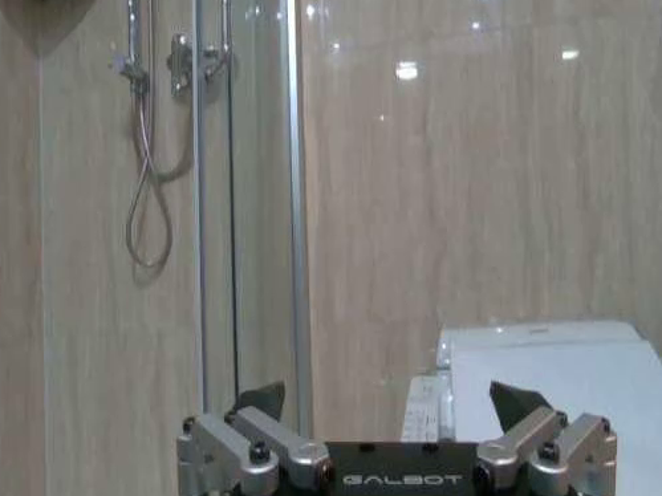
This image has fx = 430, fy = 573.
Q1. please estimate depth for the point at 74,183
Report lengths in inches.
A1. The depth is 58.1 in.

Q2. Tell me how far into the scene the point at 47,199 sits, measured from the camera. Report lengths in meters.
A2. Looks like 1.495 m.

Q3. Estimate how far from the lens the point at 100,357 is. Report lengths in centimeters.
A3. Estimated at 144.3 cm.

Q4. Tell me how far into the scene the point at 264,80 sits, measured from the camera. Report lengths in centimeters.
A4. The depth is 135.3 cm.

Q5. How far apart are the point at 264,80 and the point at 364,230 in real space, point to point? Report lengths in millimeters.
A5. They're about 465 mm apart.

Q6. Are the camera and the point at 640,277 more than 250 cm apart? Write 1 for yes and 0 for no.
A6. 0

